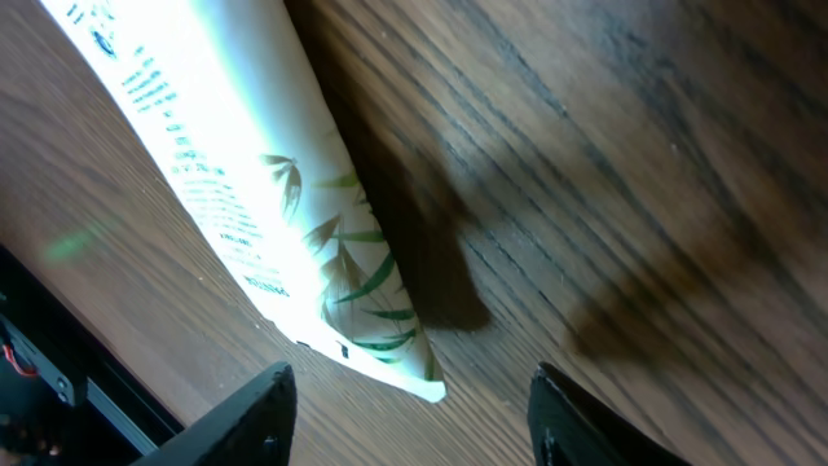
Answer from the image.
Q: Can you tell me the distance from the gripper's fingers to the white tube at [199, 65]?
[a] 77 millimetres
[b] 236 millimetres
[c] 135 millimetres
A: a
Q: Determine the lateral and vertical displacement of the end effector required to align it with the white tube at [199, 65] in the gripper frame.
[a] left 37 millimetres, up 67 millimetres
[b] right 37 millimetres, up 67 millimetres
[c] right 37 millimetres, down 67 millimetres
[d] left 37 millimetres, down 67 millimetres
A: a
